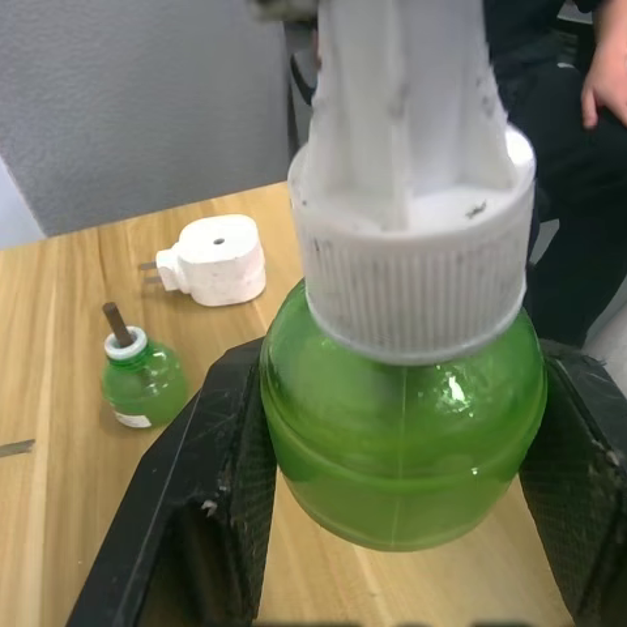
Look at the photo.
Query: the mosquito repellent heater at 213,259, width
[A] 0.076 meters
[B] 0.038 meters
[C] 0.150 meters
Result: A
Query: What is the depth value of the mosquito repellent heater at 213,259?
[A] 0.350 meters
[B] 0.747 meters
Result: A
